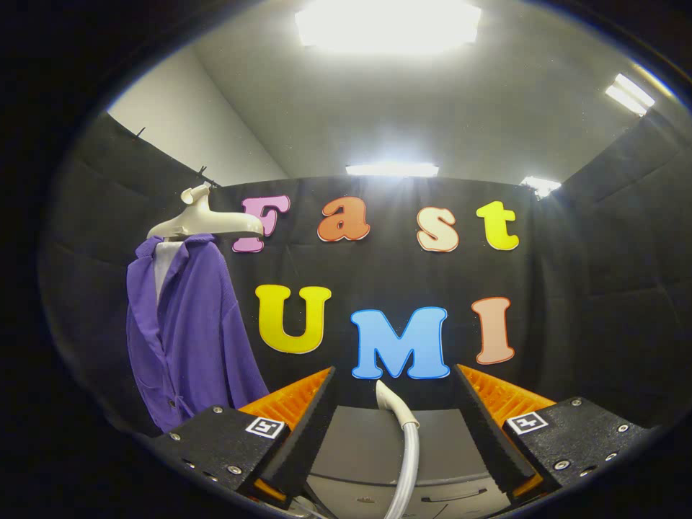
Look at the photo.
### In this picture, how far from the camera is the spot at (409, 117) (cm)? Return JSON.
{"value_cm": 191}

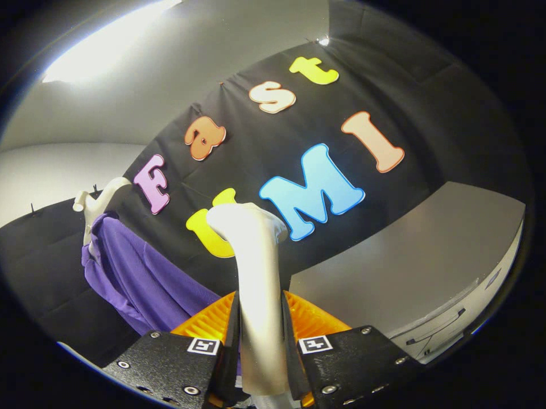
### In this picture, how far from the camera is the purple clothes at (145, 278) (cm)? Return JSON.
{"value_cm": 26}

